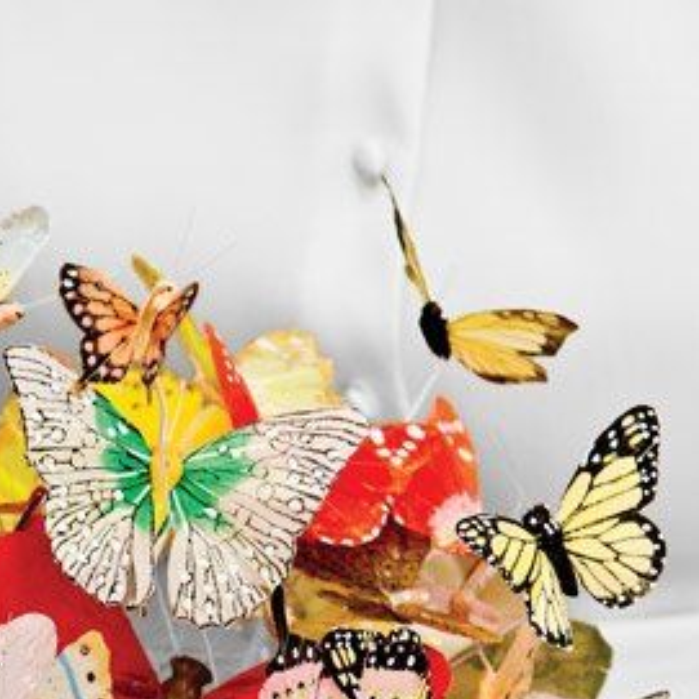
- Distance of the green and white butterfly @ [184, 517] from the lens?
A. 47.6 cm B. 73.4 cm C. 113.1 cm
- C
